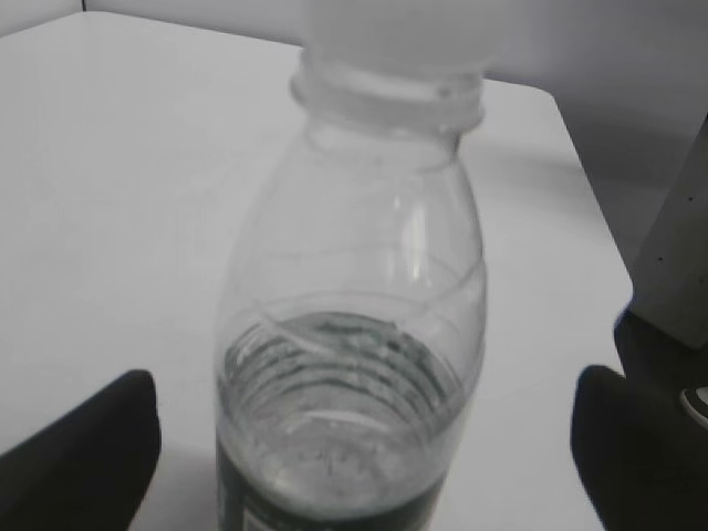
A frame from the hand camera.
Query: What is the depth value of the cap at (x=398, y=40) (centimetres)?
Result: 66.3
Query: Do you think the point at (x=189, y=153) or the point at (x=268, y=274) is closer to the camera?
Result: point at (x=268, y=274)
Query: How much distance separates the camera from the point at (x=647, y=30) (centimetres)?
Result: 61.3
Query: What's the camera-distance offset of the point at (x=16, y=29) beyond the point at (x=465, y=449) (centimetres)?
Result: 35.0
